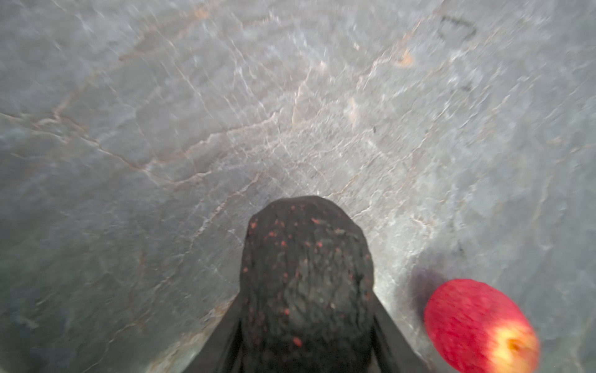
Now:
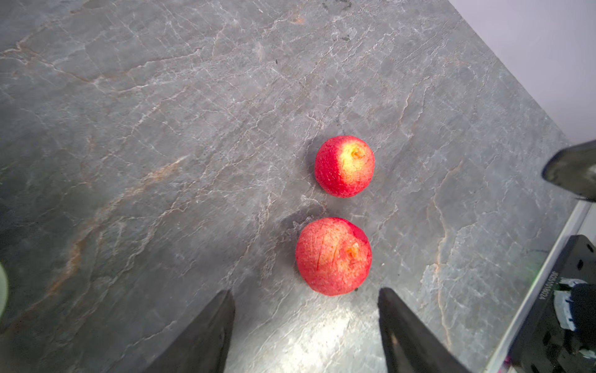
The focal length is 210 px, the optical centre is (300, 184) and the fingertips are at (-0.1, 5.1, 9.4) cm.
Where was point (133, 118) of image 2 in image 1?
[193, 224]
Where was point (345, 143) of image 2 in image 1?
[501, 326]
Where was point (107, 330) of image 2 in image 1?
out of view
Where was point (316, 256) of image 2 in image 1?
out of view
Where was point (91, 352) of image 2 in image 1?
out of view
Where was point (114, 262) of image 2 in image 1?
out of view
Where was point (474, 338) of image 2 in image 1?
out of view
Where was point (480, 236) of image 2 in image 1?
out of view
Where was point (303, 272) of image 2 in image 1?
out of view
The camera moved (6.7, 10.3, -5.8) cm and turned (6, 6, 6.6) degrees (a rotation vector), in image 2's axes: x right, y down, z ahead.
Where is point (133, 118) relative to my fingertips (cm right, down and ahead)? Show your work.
Match in image 1: (193, 224)
Lens distortion: small
Corrected for the turn = (193, 224) rotated by (-6, -6, -6.6) degrees = (167, 265)
Disparity in y = 265 - 118 = 147 px
Pixels from centre = 265 - 184 = 81 px
Depth = (focal length * move down - pixels from centre * move ahead) / disparity = (210 * 10.3 - 81 * (-5.8)) / 147 = (2163 - (-469.8)) / 147 = 2632.8 / 147 = 17.9 cm
Right of the camera: about -14.3 cm
Down from the camera: about -5.3 cm
Offset = (right, down, depth) - fingertips = (-14.3, -5.3, 17.9) - (-0.1, 5.1, 9.4) = (-14.2, -10.4, 8.5) cm
Between the fingers? no
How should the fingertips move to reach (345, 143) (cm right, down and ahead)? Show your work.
Match in image 1: (501, 326)
Lens distortion: small
Corrected for the turn = (501, 326) rotated by (-6, -6, -6.6) degrees = (490, 322)
Disparity in y = 322 - 143 = 179 px
Pixels from centre = 322 - 184 = 138 px
Depth = (focal length * move down - pixels from centre * move ahead) / disparity = (210 * 10.3 - 138 * (-5.8)) / 179 = (2163 - (-800.4)) / 179 = 2963.4 / 179 = 16.6 cm
Right of the camera: about 3.5 cm
Down from the camera: about -3.0 cm
Offset = (right, down, depth) - fingertips = (3.5, -3.0, 16.6) - (-0.1, 5.1, 9.4) = (3.6, -8.1, 7.2) cm
Between the fingers? no
